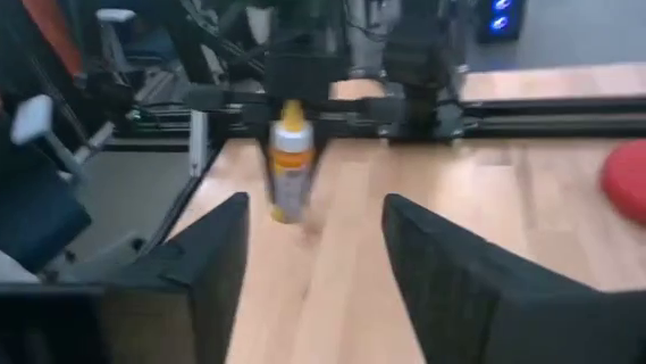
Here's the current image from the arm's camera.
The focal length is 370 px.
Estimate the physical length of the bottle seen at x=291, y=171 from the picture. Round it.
4 in

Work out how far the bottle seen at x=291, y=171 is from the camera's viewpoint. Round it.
12 in

